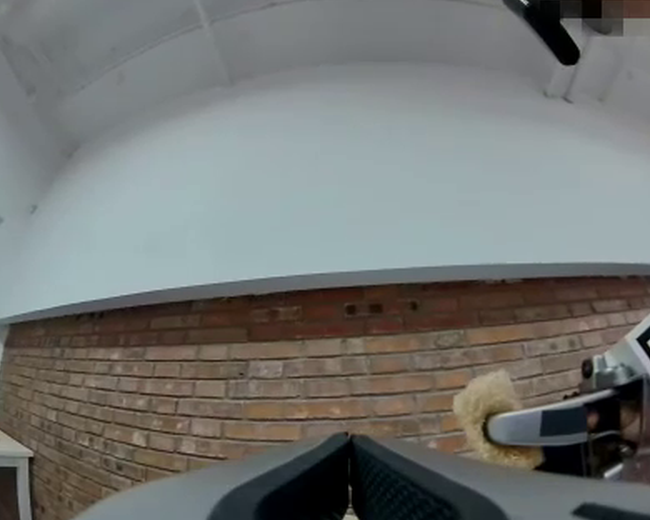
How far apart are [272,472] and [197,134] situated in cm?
161.6

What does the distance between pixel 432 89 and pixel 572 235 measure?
1122 mm

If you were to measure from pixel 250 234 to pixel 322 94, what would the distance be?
3.373ft

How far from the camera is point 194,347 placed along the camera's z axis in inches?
30.26

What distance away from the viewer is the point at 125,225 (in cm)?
97.9

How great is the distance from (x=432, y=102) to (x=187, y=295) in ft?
4.684

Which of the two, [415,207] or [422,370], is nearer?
[422,370]

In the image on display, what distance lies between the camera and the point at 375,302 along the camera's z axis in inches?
30.07

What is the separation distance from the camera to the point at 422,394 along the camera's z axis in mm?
589

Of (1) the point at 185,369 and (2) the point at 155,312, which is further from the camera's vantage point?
(2) the point at 155,312

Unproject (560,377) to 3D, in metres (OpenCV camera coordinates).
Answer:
(0.730, 0.331, 0.529)

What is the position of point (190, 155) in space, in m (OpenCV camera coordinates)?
(-0.657, -0.530, 1.177)

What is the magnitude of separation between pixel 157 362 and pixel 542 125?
208.7 cm

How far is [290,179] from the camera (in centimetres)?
92.6

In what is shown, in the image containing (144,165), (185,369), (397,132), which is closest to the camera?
(185,369)

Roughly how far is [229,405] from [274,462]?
732 mm

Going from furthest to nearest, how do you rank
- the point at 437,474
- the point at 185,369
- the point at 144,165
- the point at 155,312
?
the point at 144,165, the point at 155,312, the point at 185,369, the point at 437,474

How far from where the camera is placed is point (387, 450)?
0.078 meters

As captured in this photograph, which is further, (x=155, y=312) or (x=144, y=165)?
(x=144, y=165)

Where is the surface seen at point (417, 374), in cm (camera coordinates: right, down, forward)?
(25.8, 31.4, 62.2)

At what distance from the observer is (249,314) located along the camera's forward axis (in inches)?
31.73

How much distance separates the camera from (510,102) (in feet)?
3.925

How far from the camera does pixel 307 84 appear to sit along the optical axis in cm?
146.5
